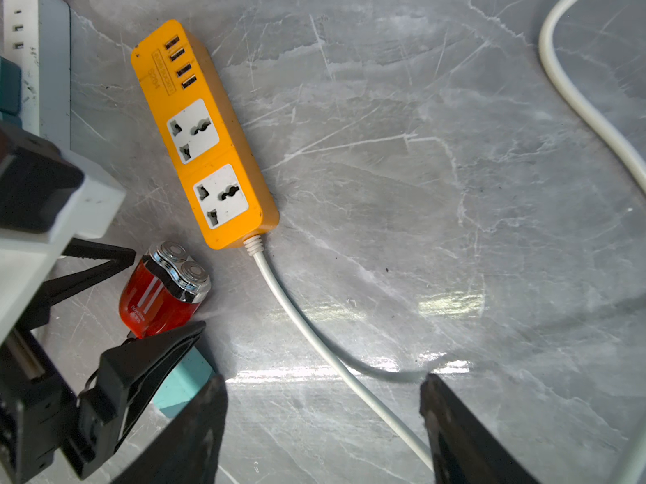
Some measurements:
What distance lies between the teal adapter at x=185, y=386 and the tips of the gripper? 6.3 in away.
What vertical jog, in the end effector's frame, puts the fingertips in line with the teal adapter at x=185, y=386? The gripper should go 3.9 in down.
